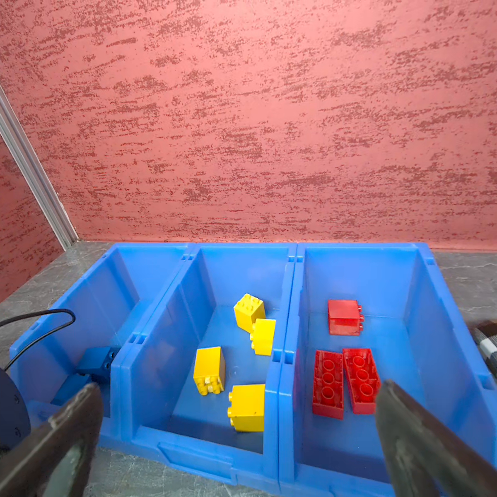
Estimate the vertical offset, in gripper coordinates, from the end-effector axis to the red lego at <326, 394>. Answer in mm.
down by 192 mm
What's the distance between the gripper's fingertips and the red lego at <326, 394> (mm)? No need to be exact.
260 mm
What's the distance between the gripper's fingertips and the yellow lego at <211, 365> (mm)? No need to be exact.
266 mm
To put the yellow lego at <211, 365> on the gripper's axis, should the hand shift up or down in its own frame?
down
